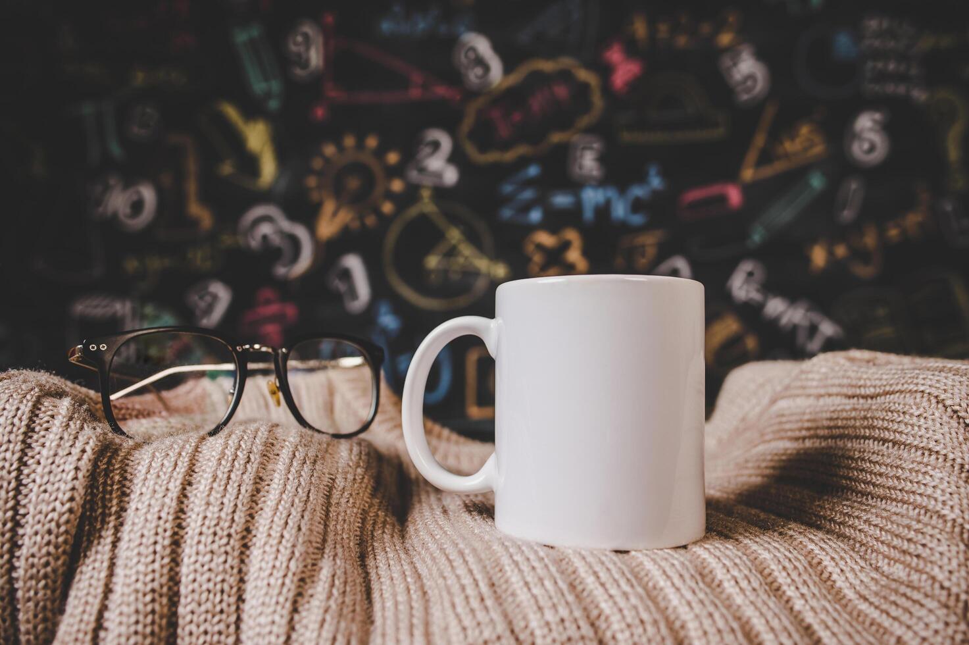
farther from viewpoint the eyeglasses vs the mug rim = eyeglasses
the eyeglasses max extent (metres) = 0.15
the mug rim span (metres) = 0.07
